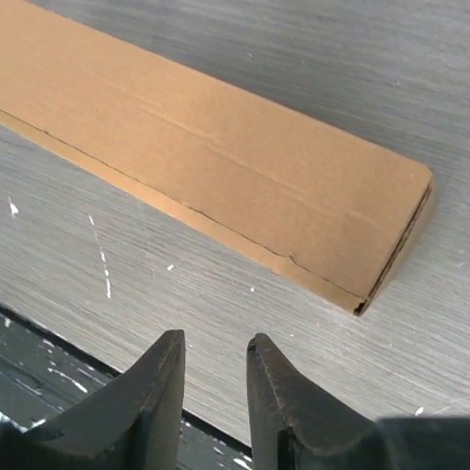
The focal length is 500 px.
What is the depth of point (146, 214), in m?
0.445
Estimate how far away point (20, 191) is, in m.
0.501
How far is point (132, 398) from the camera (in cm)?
9.1
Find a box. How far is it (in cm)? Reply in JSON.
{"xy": [291, 189], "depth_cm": 19.6}
